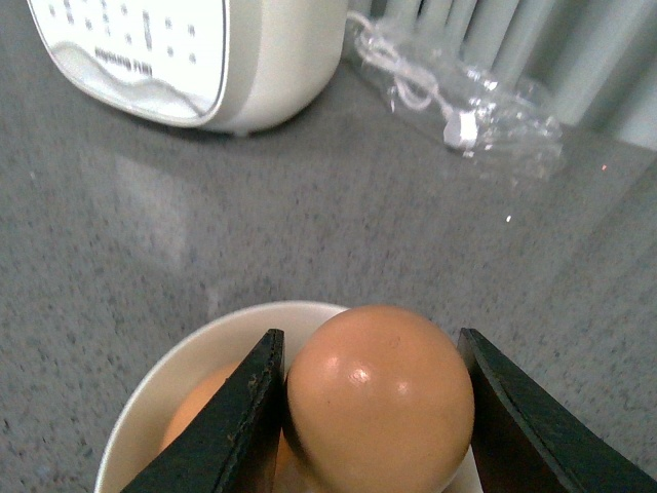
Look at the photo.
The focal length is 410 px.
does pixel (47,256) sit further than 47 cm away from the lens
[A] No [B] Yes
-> A
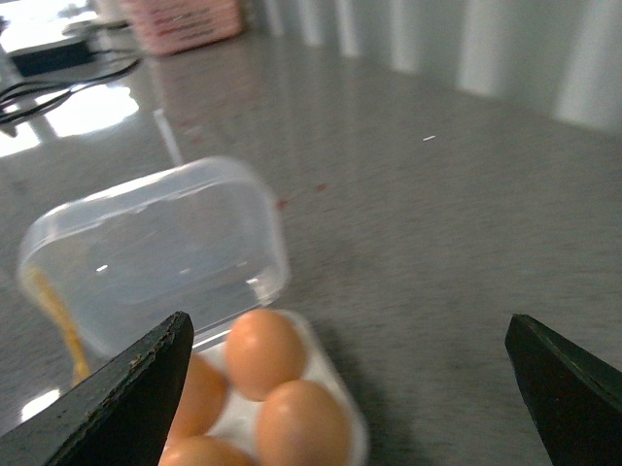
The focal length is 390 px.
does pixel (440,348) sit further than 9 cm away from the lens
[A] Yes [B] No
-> A
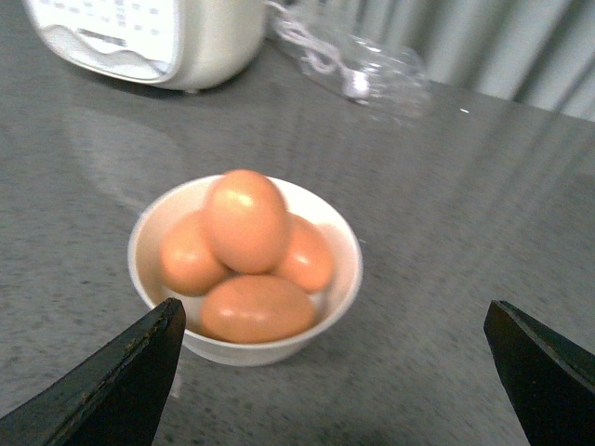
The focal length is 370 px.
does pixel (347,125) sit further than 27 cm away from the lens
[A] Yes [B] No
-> A
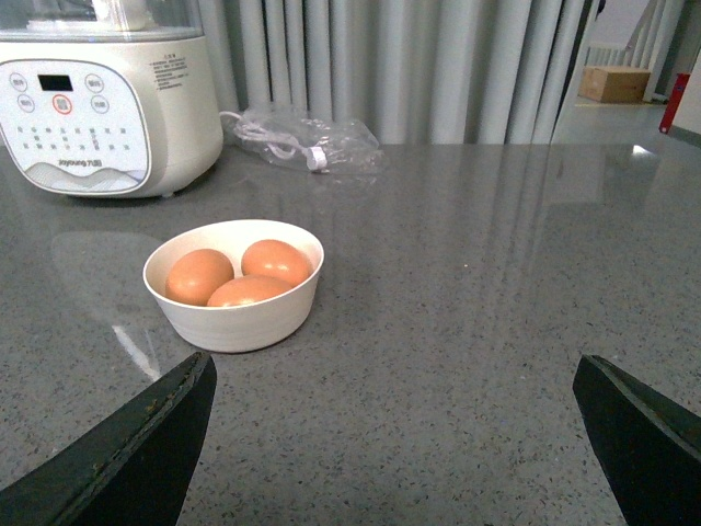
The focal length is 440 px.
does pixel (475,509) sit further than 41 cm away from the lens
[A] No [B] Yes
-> A
